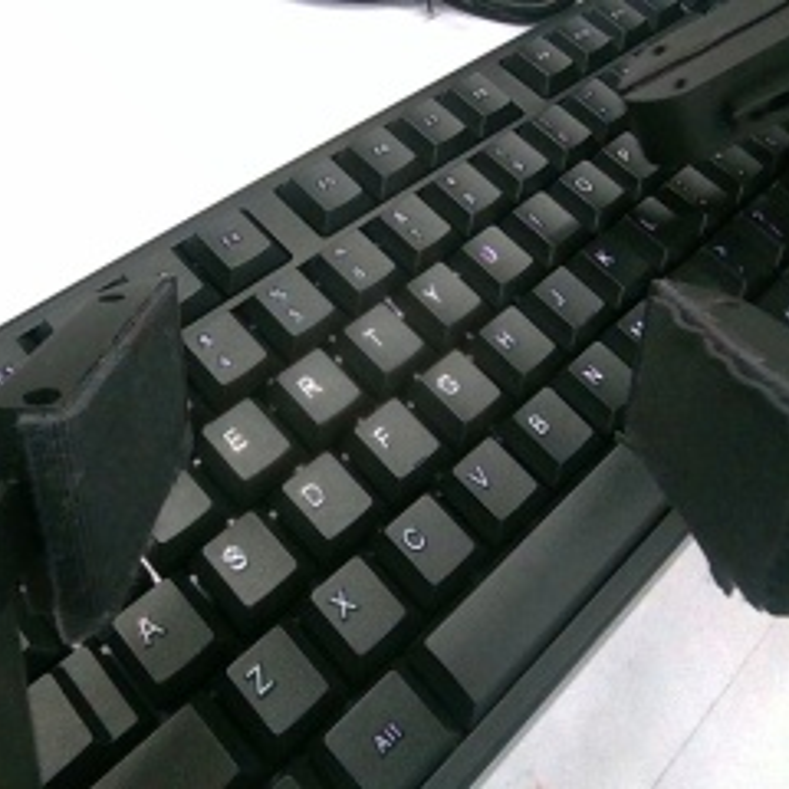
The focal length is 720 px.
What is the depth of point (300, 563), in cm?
13.3
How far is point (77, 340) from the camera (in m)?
0.090
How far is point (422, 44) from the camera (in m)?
0.242
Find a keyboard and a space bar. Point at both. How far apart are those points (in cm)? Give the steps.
Keyboard: at (415, 527), depth ≈ 13.7 cm
Space bar: at (504, 622), depth ≈ 13.2 cm
Offset across the image ≈ 2.3 cm
Depth offset = 13.7 − 13.2 = 0.5 cm
Total distance = √(offset across the image² + depth offset²) = √(2.3² + 0.5²) = 2.4 cm
